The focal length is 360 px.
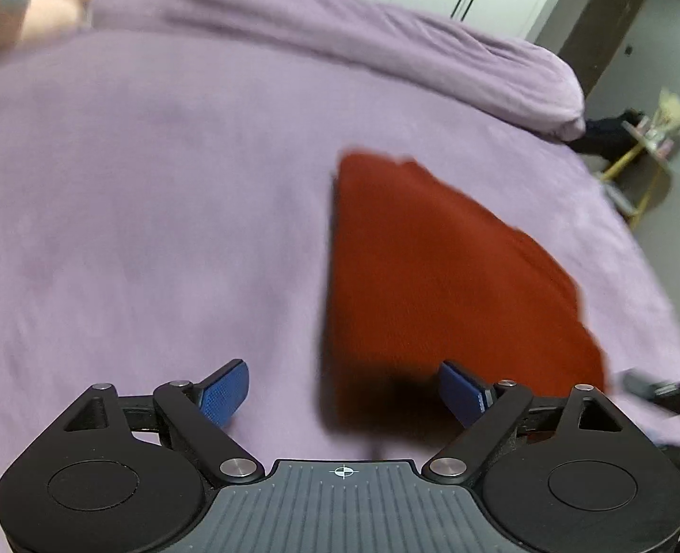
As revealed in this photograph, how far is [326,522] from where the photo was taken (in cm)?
4.7

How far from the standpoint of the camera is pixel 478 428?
7.3 cm

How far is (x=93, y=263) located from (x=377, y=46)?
68.2cm

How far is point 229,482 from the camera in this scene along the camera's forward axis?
0.06 m

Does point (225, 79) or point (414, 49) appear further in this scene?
point (414, 49)

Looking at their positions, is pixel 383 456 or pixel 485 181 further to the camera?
pixel 485 181

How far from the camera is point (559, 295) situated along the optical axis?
0.26 metres

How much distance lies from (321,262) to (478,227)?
127 millimetres

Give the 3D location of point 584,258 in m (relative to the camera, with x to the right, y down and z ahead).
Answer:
(0.363, -0.028, 0.437)

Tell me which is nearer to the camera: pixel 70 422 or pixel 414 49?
pixel 70 422

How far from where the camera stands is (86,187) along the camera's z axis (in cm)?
23.8

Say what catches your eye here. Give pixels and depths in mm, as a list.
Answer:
- folded rust-red knit garment (437, 273): 214 mm
- rolled purple duvet (342, 31): 614 mm
- purple bedspread (151, 202): 253 mm
- small yellow-legged side table (622, 163): 1587 mm

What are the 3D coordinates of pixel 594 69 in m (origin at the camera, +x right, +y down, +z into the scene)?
(2.378, -1.936, 2.236)

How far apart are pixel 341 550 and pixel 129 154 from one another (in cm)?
34.9

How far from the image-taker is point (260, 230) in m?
0.27

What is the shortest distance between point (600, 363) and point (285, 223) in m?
0.28

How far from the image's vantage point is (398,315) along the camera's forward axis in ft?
0.62

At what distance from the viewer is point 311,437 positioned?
17.9 centimetres
